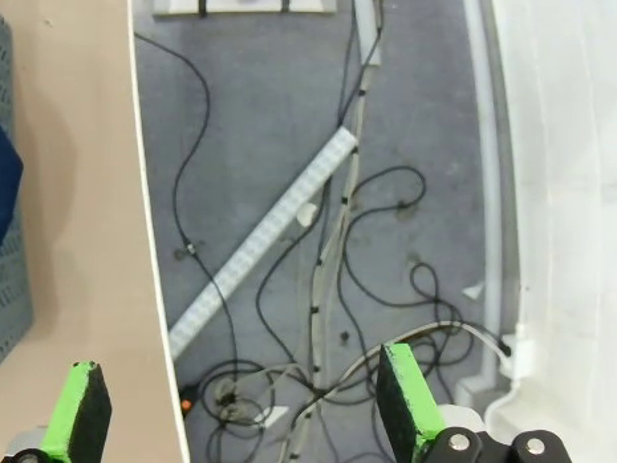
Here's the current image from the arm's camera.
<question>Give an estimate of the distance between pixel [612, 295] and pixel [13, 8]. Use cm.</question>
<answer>128 centimetres</answer>
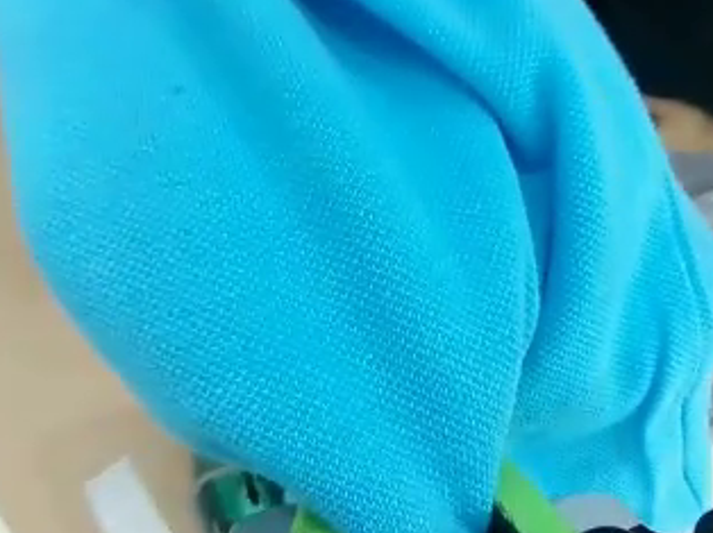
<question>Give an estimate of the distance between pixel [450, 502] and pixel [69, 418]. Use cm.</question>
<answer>59 centimetres</answer>
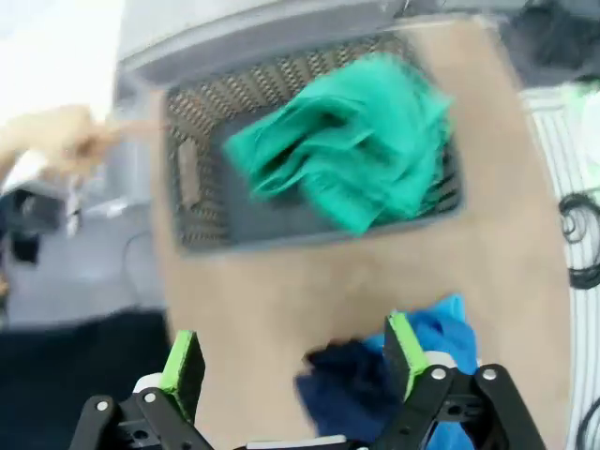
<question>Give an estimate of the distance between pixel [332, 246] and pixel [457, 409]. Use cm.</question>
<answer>36 centimetres</answer>
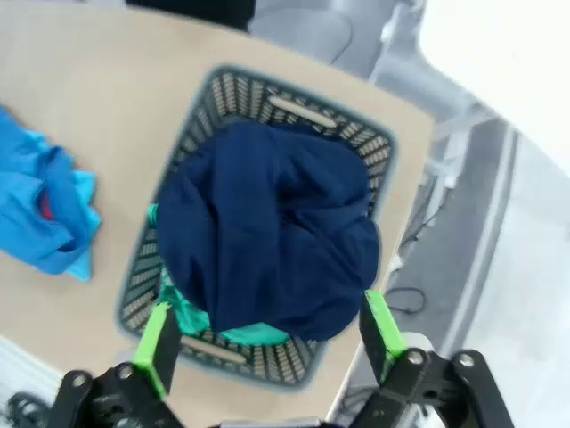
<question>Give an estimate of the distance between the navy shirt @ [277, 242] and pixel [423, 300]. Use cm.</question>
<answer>142 centimetres</answer>
